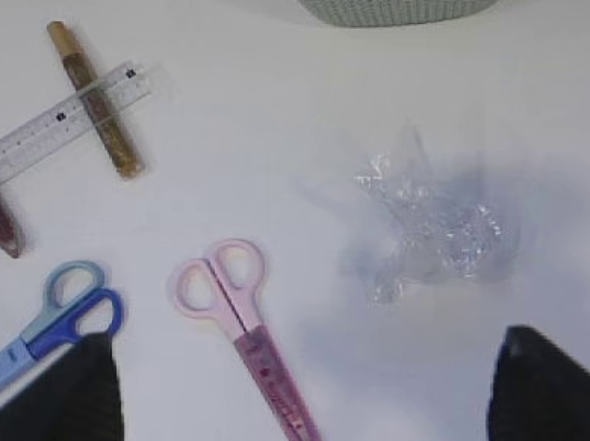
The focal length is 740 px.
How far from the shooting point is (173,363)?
403 millimetres

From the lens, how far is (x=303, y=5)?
17.43 inches

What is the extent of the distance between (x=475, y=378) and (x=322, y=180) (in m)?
0.135

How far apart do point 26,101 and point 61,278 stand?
0.419 feet

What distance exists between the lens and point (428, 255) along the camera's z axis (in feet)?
1.285

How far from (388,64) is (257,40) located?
8.5 cm

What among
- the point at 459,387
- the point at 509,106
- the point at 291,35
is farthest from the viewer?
the point at 291,35

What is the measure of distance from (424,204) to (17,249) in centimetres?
23.7

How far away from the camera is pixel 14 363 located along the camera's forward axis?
41.3 centimetres

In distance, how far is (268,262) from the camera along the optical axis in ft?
1.346

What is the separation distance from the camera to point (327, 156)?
1.393ft

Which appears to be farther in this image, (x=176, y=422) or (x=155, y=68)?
(x=155, y=68)

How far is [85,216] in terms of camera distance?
17.52 inches

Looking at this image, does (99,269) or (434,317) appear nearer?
(434,317)

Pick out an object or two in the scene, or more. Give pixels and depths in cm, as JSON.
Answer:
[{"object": "pink scissors", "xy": [253, 339], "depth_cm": 39.2}, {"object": "crumpled plastic sheet", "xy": [434, 231], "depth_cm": 39.6}]

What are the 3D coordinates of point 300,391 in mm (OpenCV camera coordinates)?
(3, 88, 383)

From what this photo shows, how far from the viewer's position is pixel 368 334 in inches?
15.15

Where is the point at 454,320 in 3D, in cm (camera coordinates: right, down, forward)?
(8.1, 5.1, 37.8)
